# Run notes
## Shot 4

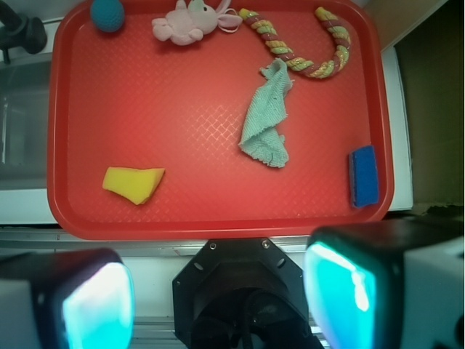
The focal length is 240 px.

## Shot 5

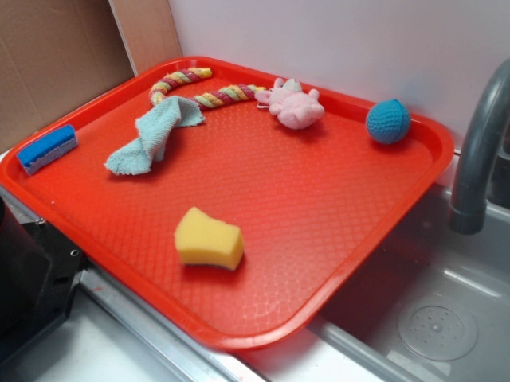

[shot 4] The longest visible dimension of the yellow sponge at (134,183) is 2.3 inches.
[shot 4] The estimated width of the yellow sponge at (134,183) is 1.5 inches.
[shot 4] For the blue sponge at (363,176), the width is 1.3 inches.
